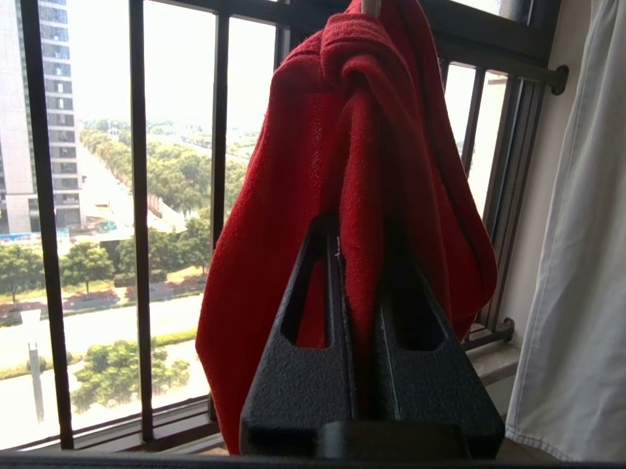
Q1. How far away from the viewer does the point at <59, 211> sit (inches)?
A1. 25.1

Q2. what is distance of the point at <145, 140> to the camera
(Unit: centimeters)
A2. 67.1

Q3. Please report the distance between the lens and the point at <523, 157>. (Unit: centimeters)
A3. 115.3

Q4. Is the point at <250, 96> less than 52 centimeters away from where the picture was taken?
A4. no

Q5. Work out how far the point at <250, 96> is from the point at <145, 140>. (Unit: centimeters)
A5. 19.3

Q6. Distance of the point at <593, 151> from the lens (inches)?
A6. 25.6

